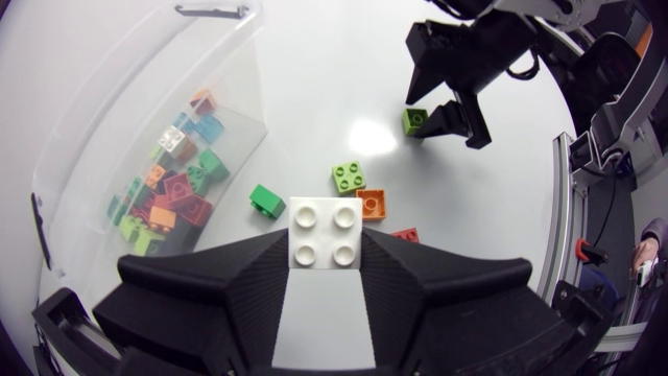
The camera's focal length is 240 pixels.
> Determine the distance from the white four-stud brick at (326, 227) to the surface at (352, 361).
21.3 centimetres
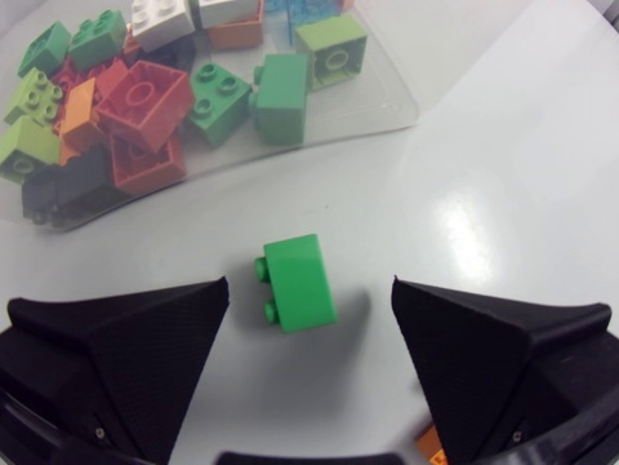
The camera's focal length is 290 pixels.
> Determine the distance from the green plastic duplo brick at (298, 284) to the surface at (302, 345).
4.1 centimetres
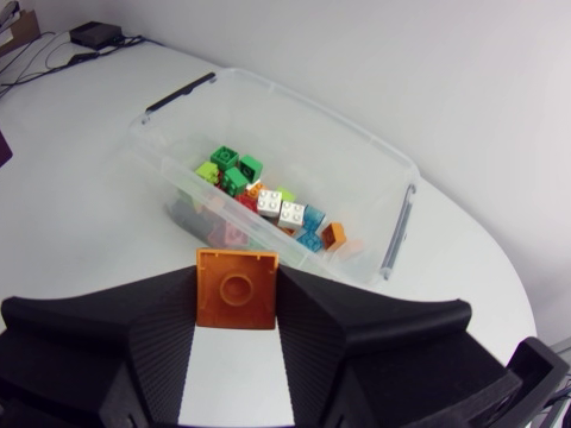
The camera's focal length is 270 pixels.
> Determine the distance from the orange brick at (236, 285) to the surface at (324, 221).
32.9 centimetres
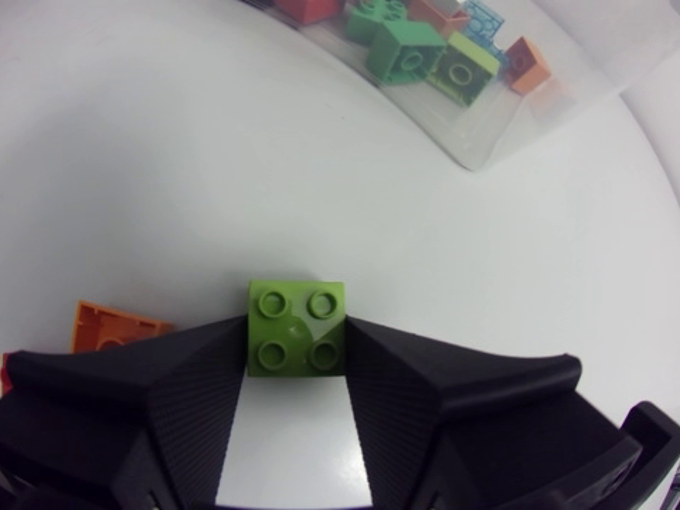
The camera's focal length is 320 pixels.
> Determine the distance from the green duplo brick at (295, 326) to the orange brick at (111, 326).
6.7 centimetres
